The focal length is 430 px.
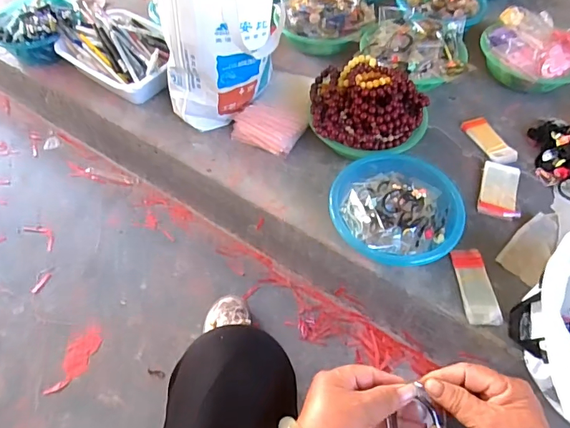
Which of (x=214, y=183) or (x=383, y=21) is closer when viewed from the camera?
(x=214, y=183)

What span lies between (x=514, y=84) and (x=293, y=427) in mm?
980

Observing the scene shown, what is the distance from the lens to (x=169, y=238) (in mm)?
1019

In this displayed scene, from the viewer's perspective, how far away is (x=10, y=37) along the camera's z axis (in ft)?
3.354

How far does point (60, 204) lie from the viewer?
1.065m

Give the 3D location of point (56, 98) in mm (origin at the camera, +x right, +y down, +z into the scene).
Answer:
(-567, -287, 1076)

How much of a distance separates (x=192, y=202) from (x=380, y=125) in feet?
1.574

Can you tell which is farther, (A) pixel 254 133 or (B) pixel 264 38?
(A) pixel 254 133

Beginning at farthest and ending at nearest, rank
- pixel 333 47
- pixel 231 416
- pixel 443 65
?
pixel 333 47 → pixel 443 65 → pixel 231 416

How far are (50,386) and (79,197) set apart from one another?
457 millimetres

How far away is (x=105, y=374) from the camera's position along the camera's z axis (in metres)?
0.834

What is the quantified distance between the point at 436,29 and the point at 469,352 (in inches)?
28.22

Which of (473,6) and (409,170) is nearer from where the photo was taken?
(409,170)

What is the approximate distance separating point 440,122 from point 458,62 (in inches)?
5.58

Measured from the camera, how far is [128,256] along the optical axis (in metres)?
0.982

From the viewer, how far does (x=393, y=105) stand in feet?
2.672

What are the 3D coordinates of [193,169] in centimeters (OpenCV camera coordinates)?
(-18.6, -9.1, 88.4)

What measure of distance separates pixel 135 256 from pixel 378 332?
21.95 inches

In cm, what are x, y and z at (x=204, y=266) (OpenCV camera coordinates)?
(-18.0, 11.7, 97.5)

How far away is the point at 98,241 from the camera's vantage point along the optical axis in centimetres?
100.5

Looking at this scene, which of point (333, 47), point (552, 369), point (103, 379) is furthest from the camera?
point (333, 47)

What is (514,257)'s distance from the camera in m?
0.784

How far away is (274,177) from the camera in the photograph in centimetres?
88.1
